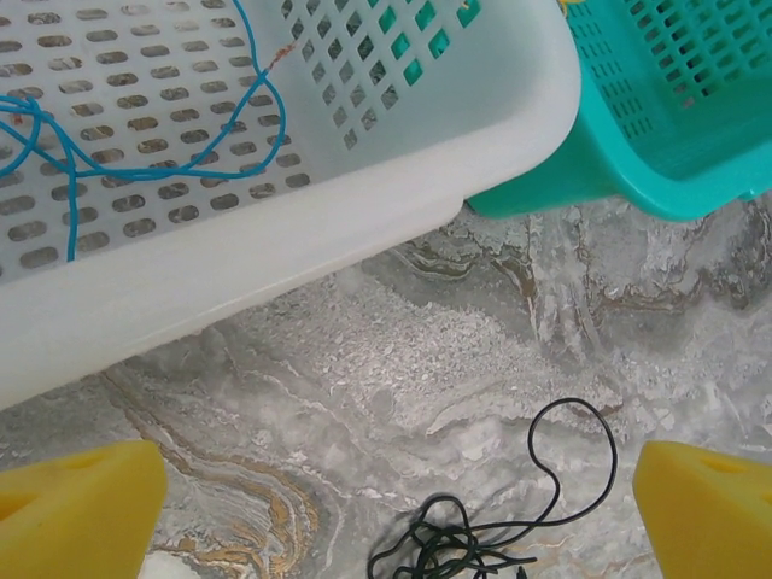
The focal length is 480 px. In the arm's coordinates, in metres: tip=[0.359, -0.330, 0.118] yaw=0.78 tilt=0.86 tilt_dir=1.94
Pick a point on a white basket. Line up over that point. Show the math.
White basket: at (392, 144)
Where the gripper would land: (289, 457)
Offset right in the image ≈ 0.019 m
Offset up in the image ≈ 0.110 m
Image right, in the arm's axes = (cos(yaw), sin(yaw)) = (cos(0.78), sin(0.78)) = (0.711, 0.703)
Image up, in the arm's axes = (-sin(yaw), cos(yaw)) = (-0.703, 0.711)
Move = offset right × image right + offset up × image up = 0.019 × (0.711, 0.703) + 0.110 × (-0.703, 0.711) = (-0.064, 0.092) m
Target = tip + move = (0.359, -0.330) + (-0.064, 0.092) = (0.295, -0.238) m
Distance to move = √((-0.064)² + 0.092²) = 0.112 m
Lined up before moving (within 0.02 m)? 0.112 ≥ 0.02, so no
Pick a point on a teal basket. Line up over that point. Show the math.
Teal basket: at (671, 133)
Where the gripper would land: (289, 457)
Offset right in the image ≈ 0.241 m
Offset up in the image ≈ 0.207 m
Image right, in the arm's axes = (cos(yaw), sin(yaw)) = (cos(0.78), sin(0.78)) = (0.711, 0.703)
Image up, in the arm's axes = (-sin(yaw), cos(yaw)) = (-0.703, 0.711)
Move = offset right × image right + offset up × image up = 0.241 × (0.711, 0.703) + 0.207 × (-0.703, 0.711) = (0.026, 0.317) m
Target = tip + move = (0.359, -0.330) + (0.026, 0.317) = (0.385, -0.013) m
Distance to move = √(0.026² + 0.317²) = 0.318 m
Lined up before moving (within 0.02 m)? 0.318 ≥ 0.02, so no
